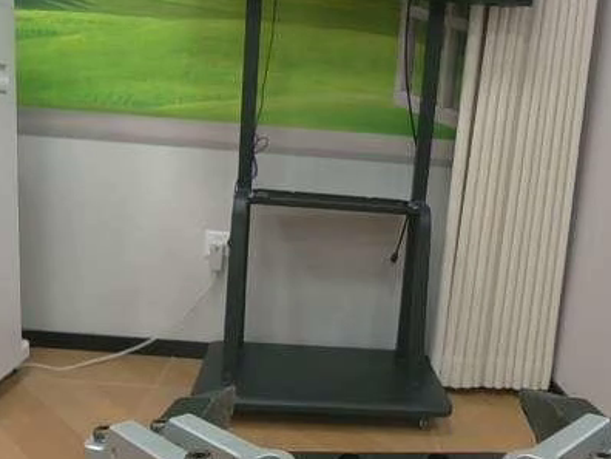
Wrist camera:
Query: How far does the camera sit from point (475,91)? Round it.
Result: 174 cm, roughly.
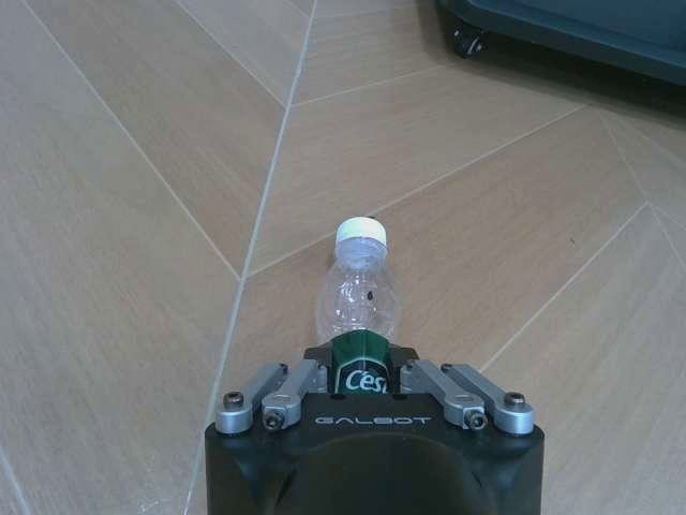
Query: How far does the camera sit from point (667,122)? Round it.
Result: 59 cm, roughly.
